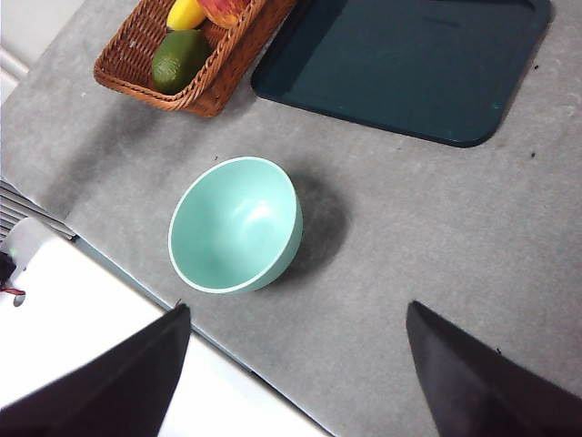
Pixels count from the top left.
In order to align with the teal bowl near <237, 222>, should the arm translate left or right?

left

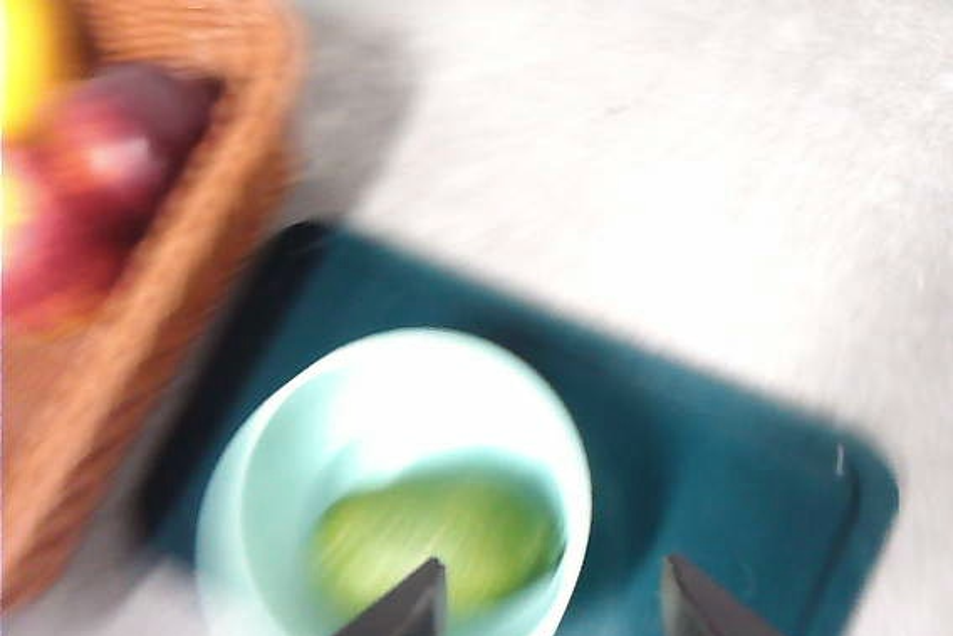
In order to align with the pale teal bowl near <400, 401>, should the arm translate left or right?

left

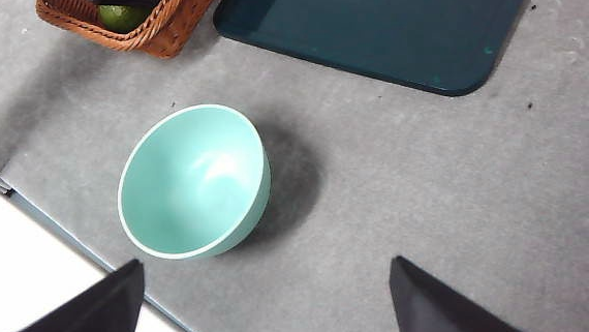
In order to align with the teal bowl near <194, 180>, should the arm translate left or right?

left

